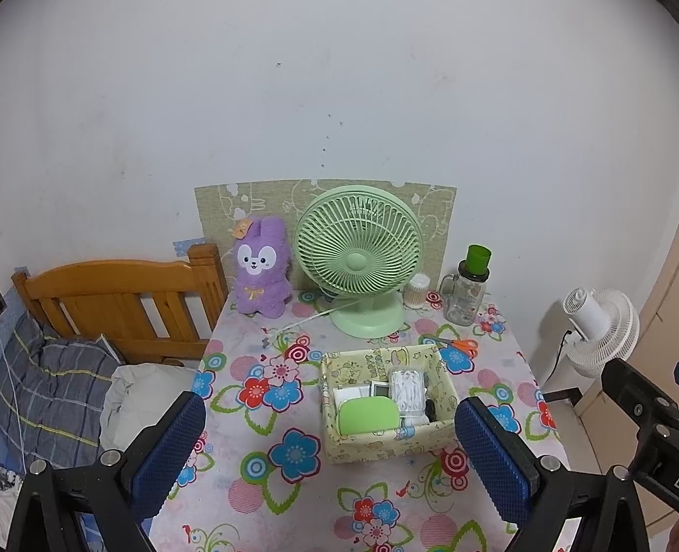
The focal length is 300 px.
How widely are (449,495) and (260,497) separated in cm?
28.8

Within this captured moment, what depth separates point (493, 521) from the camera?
29.3cm

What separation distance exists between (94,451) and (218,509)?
0.581 meters

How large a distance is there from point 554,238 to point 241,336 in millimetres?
875

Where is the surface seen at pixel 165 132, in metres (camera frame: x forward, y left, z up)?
(0.534, 0.378, 0.333)

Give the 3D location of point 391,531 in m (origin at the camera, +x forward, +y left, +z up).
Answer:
(0.302, -0.078, -0.351)

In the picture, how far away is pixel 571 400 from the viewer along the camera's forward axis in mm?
1185

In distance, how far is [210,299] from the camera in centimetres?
73.6

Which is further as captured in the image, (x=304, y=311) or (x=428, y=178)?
(x=304, y=311)

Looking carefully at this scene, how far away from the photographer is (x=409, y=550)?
0.274 metres

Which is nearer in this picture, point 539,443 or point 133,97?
point 539,443

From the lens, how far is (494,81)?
0.490 meters

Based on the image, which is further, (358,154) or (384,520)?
(358,154)

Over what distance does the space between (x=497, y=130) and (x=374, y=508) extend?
30.03 inches

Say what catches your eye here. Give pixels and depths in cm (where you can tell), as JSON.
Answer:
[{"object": "green case", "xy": [368, 414], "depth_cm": 41.2}, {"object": "green-lidded glass jar", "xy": [466, 295]}, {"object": "wooden bed headboard", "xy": [128, 299], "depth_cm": 73.9}, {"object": "green desk fan", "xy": [359, 259], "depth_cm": 47.8}, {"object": "pale yellow storage box", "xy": [385, 440], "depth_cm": 34.8}, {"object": "purple plush rabbit", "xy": [261, 270], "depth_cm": 63.5}]

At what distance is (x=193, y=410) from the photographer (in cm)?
9.3

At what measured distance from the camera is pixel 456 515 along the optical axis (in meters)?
0.314

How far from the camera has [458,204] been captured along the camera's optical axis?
0.660 meters
